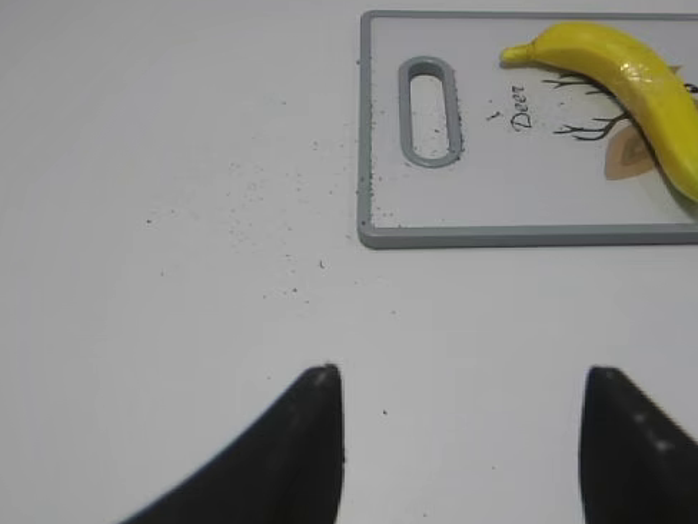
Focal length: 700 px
[INFO] estimated depth of the banana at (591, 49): 48.7 cm
[INFO] lateral correction for the banana: right 9.4 cm
[INFO] the banana offset above or below gripper aim (wrist camera): up 2.1 cm
